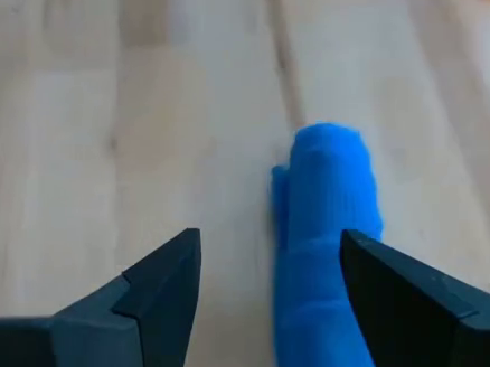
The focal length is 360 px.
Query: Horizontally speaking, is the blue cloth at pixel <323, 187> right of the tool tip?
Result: yes
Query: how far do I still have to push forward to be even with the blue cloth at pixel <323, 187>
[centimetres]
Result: 3.9
